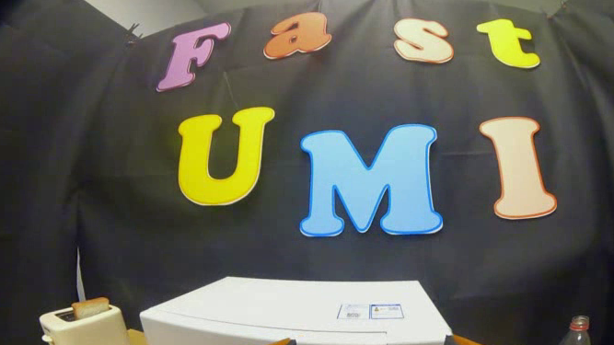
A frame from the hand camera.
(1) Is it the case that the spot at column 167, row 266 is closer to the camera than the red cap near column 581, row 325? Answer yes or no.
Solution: No
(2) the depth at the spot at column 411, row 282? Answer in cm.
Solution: 45.5 centimeters
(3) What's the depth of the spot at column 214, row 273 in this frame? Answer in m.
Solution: 0.748 meters
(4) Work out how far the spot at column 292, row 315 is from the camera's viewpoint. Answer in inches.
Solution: 12.8 inches
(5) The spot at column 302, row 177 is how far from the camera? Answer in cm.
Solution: 76.5 centimeters
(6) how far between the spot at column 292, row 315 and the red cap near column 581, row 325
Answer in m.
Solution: 0.385 meters
